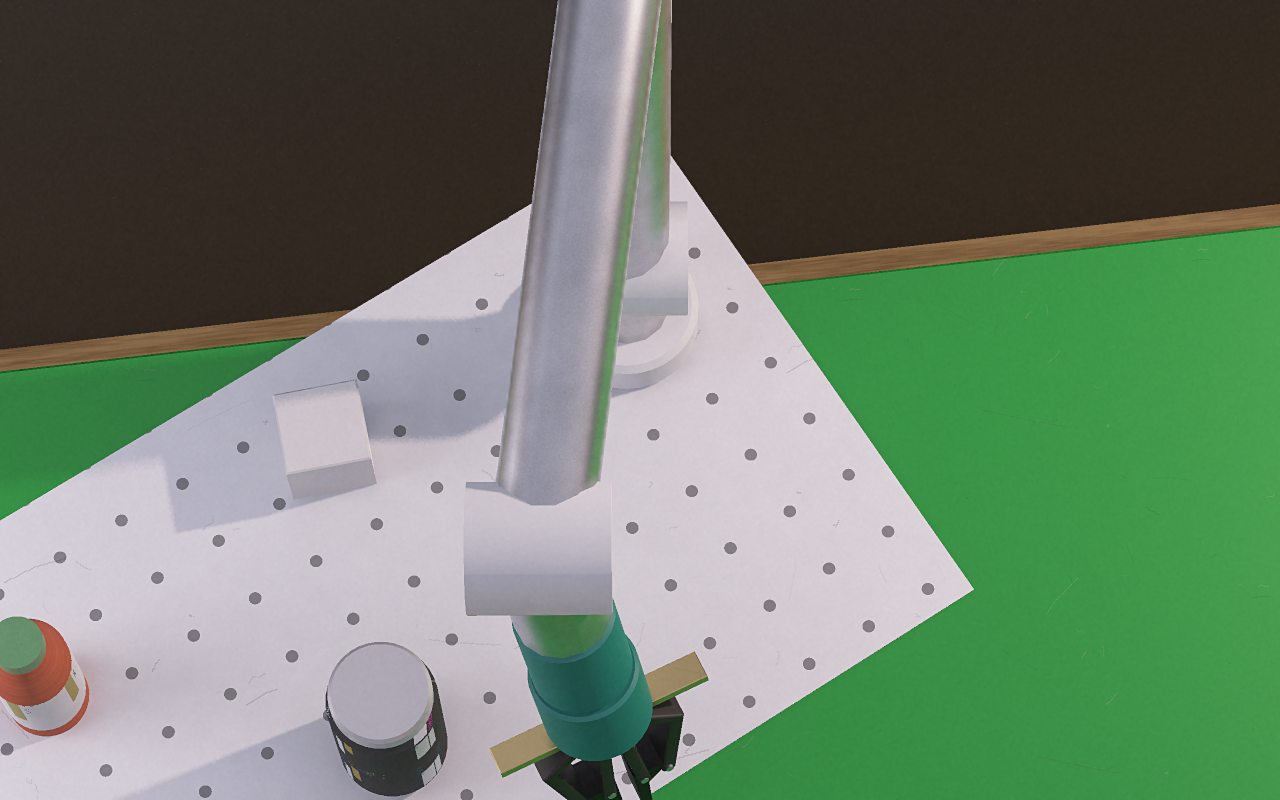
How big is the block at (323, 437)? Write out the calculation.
True size ≈ 6.5 cm
Opposite edges: (314, 387), (334, 491)
Size in the image = √((334 - 314)² + (491 - 387)²) = 106 px
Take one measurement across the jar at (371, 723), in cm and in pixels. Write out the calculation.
True size ≈ 6.2 cm
Opposite edges: (333, 735), (440, 702)
Size in the image = √((440 - 333)² + (735 - 702)²) = 112 px
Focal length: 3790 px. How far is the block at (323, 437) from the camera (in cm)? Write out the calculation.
Depth = focal length · true size / size in the image = 3790 · 6.5 / 106 = 232.4 cm
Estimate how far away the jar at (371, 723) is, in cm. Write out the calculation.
Depth = focal length · true size / size in the image = 3790 · 6.2 / 112 = 209.8 cm
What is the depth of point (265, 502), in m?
2.258
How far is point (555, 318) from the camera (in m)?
1.828
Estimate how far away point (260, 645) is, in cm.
223.0
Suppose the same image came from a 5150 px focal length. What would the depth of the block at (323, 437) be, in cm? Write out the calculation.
Depth = focal length · true size / size in the image = 5150 · 6.5 / 106 = 315.8 cm
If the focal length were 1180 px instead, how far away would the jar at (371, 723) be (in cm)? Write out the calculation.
Depth = focal length · true size / size in the image = 1180 · 6.2 / 112 = 65.3 cm
